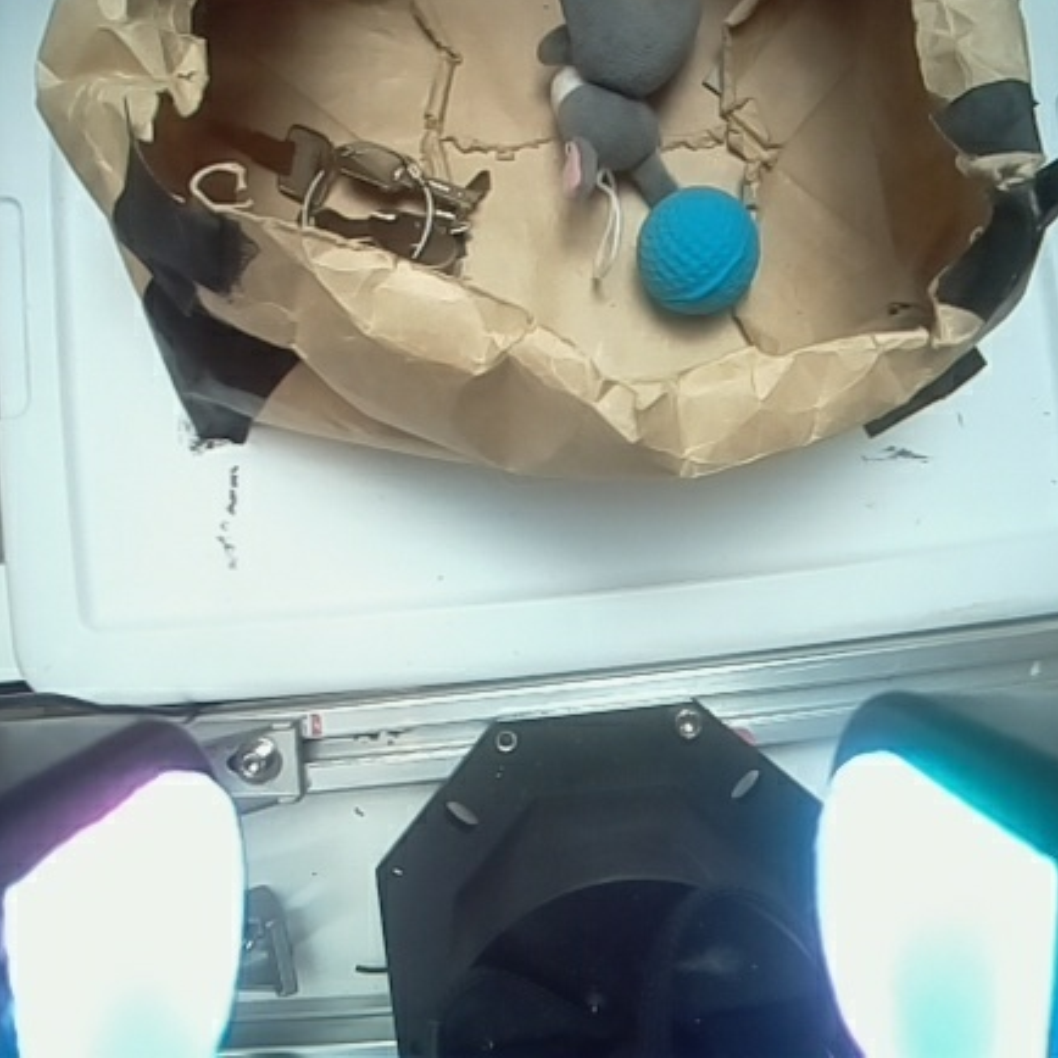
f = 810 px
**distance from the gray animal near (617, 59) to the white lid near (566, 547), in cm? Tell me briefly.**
Just about 16.4 cm.

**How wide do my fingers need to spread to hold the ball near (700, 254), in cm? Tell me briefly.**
I'd estimate 4.0 cm.

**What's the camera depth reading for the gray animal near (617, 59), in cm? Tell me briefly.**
Approximately 25.7 cm.

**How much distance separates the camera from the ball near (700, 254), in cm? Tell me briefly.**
The depth is 25.9 cm.

